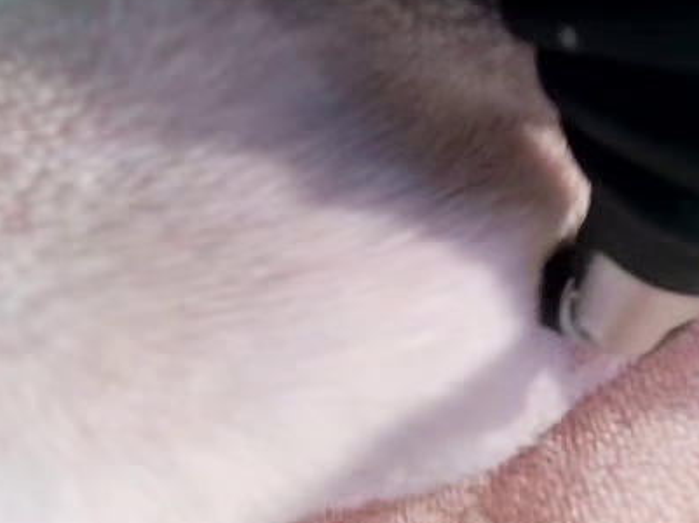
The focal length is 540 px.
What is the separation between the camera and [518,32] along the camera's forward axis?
0.07 meters

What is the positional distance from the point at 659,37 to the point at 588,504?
0.09 metres

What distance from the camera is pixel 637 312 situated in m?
0.09

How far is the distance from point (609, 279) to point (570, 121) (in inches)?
1.14

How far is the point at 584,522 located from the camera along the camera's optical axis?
109 mm

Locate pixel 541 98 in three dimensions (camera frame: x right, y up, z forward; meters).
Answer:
(0.043, 0.037, 0.117)

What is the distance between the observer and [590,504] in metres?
0.11

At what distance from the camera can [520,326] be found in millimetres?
105

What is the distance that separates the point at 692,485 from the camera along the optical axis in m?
0.10

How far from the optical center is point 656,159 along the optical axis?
0.07 meters

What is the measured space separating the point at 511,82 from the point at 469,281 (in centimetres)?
4.5

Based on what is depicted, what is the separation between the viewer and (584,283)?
9.6 centimetres

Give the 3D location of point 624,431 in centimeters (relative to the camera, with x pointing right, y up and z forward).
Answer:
(5.9, -3.6, 11.0)

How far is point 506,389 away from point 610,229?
42 millimetres

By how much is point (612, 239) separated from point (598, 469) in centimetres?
5.5

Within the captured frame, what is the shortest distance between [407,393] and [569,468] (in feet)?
0.13

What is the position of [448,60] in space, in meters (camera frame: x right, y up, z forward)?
(0.021, 0.043, 0.112)

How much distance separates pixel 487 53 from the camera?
0.366 ft
